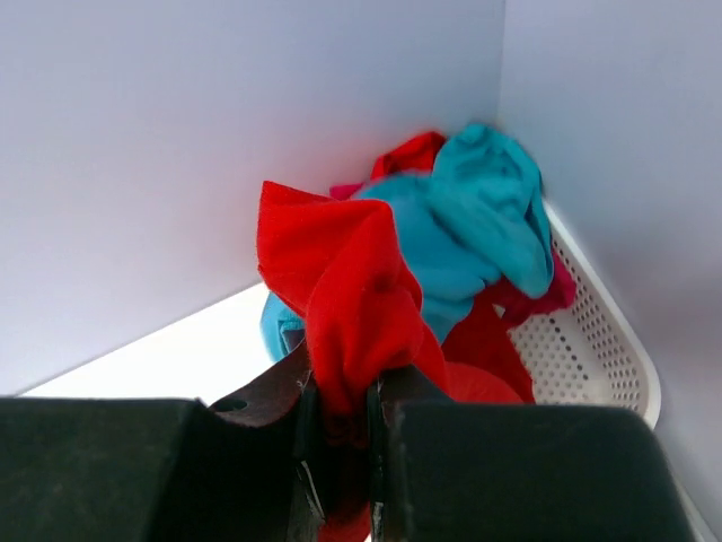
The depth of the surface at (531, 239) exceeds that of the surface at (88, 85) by 5.1 inches.
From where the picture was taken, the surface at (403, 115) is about 17.9 inches away.
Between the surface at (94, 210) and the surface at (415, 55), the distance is 12.8 inches.
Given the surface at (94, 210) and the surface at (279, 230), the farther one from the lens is the surface at (94, 210).
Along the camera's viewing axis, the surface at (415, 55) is 15.5 inches out.
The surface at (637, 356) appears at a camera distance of 16.7 inches.
